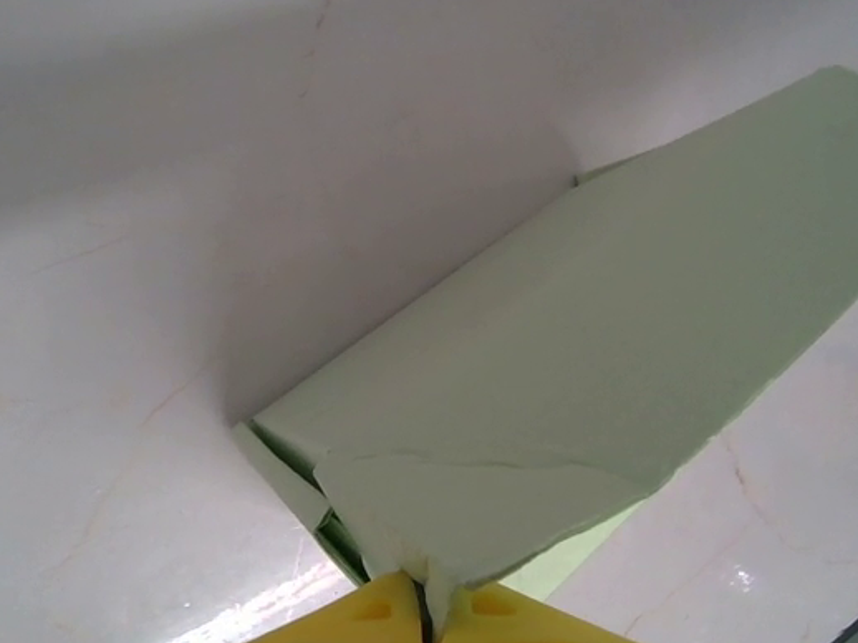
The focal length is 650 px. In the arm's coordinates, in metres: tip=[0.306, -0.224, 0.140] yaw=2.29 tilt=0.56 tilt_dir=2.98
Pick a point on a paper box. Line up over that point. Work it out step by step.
Paper box: at (590, 368)
Spot straight below the gripper: (284, 462)
Offset right in the picture ~ 0.031 m
Offset up in the picture ~ 0.033 m
Picture right, in the arm's axes = (cos(yaw), sin(yaw)) = (cos(2.29), sin(2.29)) = (-0.659, 0.752)
Picture up, in the arm's axes = (-sin(yaw), cos(yaw)) = (-0.752, -0.659)
Move = offset right * picture right + offset up * picture up = 0.031 * (-0.659, 0.752) + 0.033 * (-0.752, -0.659) = (-0.045, 0.002) m
Target = tip + move = (0.306, -0.224) + (-0.045, 0.002) = (0.261, -0.222) m
Distance to move = sqrt((-0.045)**2 + 0.002**2) = 0.045 m
Lined up to begin with (within 0.02 m)? 0.045 >= 0.02, so no
